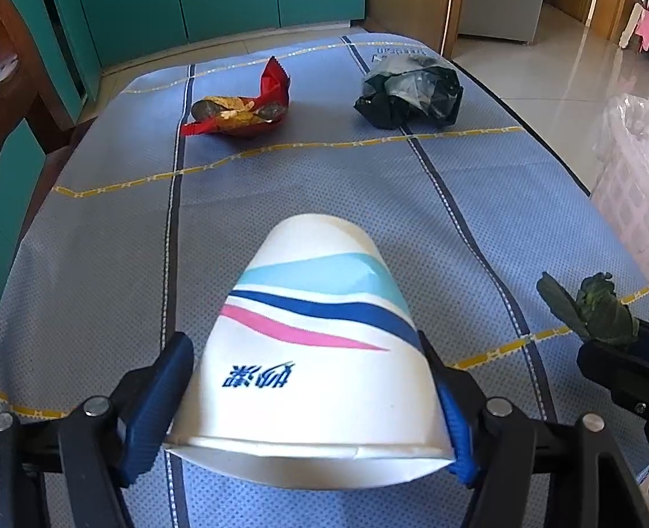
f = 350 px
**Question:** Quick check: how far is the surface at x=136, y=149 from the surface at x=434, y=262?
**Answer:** 0.226 meters or so.

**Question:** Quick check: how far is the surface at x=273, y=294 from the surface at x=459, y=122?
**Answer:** 0.215 meters or so.

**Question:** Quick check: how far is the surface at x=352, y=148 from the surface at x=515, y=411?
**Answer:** 0.191 meters or so.

